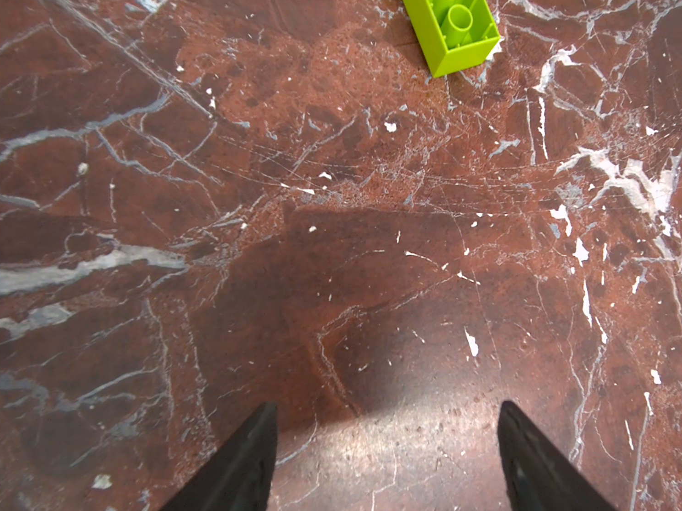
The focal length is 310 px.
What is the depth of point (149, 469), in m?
0.125
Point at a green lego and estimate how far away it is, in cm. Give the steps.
Pixel: (444, 1)
Opposite edges: (413, 27), (485, 0)
Apparent size = sqrt((485 - 413)**2 + (27 - 0)**2) = 77 px
True size ~ 3.7 cm
Distance = focal length * true size / apparent size = 310 * 3.7 / 77 = 14.9 cm
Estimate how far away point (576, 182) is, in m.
0.182
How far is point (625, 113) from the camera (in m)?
0.195
